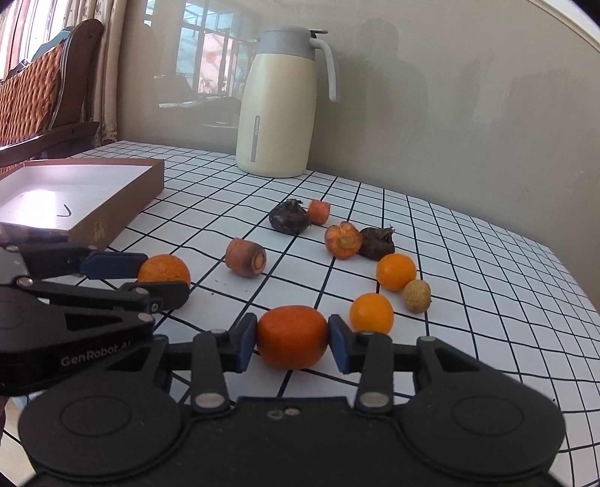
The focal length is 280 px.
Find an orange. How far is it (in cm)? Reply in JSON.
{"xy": [292, 335], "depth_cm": 12.7}
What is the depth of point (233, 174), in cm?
46.4
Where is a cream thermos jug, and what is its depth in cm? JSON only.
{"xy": [280, 93], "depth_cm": 39.5}
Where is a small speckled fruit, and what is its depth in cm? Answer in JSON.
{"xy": [417, 291], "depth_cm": 21.3}
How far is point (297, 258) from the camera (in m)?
0.272
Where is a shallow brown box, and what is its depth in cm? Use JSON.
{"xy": [84, 202], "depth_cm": 30.4}
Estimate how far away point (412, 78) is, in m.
0.424
